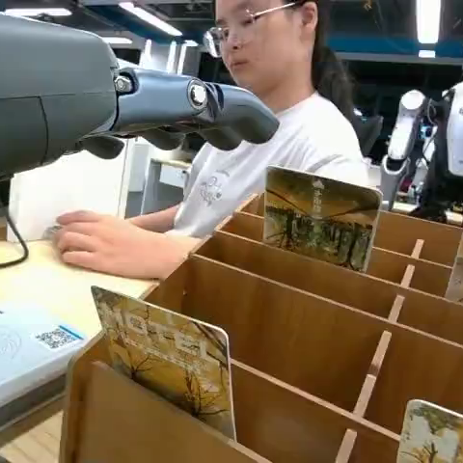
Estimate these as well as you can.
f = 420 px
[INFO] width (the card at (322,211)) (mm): 51
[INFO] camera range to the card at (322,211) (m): 0.189
